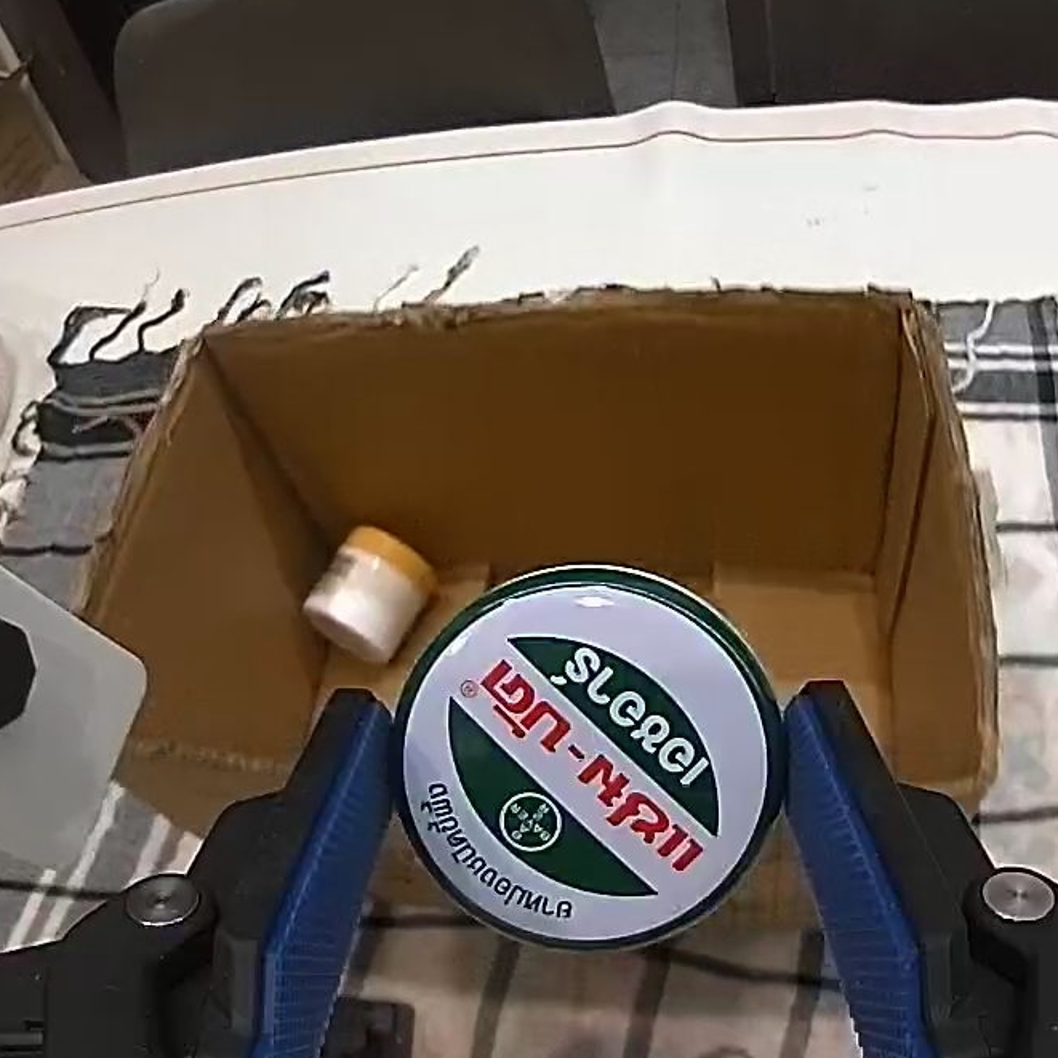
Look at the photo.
Side to side, the width of the round green-and-white tin is about 5 centimeters.
The round green-and-white tin appears at a camera distance of 11 centimeters.
Of the white charger block seen at [21, 794] and the box seen at [759, 447], the one in front from the camera's view is the white charger block.
As the crow flies, the white charger block seen at [21, 794] to the round green-and-white tin seen at [589, 729] is 11 centimeters.
